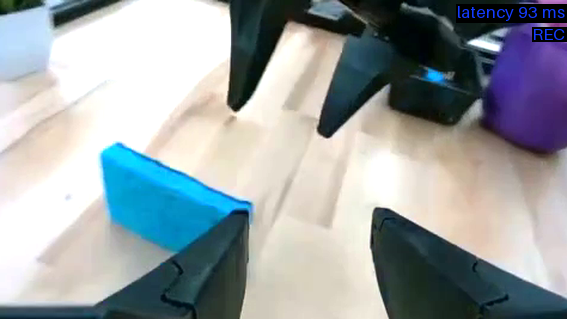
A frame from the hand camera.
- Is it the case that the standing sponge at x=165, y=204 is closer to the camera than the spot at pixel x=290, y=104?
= yep
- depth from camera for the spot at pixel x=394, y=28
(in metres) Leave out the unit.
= 0.246
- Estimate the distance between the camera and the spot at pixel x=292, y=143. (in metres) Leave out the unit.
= 0.391
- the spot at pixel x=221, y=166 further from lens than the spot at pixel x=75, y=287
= yep
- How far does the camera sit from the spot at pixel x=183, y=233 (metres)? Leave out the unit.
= 0.248
